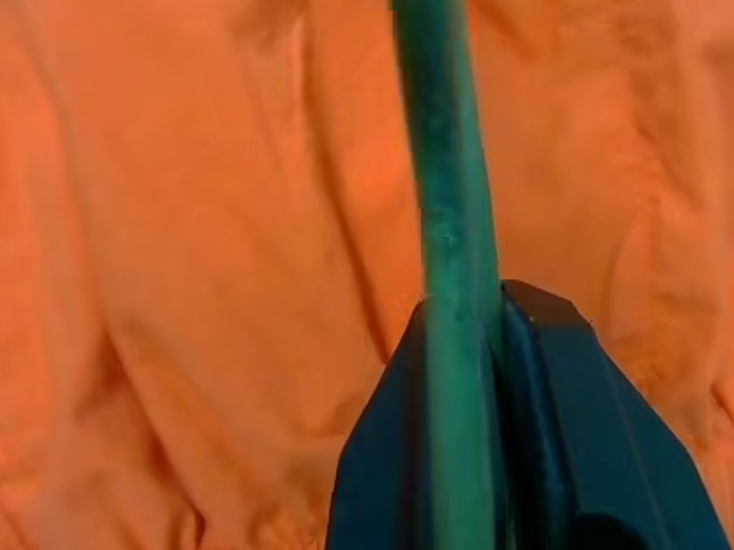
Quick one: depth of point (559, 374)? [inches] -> approximately 2.8 in
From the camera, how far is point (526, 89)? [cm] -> approximately 12.6 cm
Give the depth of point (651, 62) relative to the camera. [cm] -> approximately 12.5 cm
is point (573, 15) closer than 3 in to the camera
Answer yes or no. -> no
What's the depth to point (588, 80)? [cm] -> approximately 12.7 cm
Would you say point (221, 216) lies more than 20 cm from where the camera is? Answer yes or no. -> no
